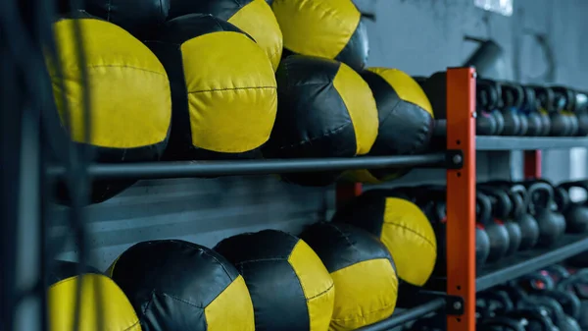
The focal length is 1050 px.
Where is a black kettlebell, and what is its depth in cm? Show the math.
Position in the image: (492, 228)
Endpoints: (479, 192), (501, 257)
Size in the image = sqrt((501 - 479)**2 + (257 - 192)**2) = 69 px
True size ~ 23.4 cm
Distance from the camera = focal length * true size / size in the image = 1050 * 23.4 / 69 = 356.1 cm
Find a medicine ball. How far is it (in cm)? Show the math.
Position in the image: (111, 98)
Endpoints: (85, 14), (130, 183)
Size in the image = sqrt((130 - 85)**2 + (183 - 14)**2) = 175 px
True size ~ 35.1 cm
Distance from the camera = focal length * true size / size in the image = 1050 * 35.1 / 175 = 210.6 cm
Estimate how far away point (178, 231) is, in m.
3.019
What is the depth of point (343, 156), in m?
2.727
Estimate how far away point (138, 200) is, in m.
2.877
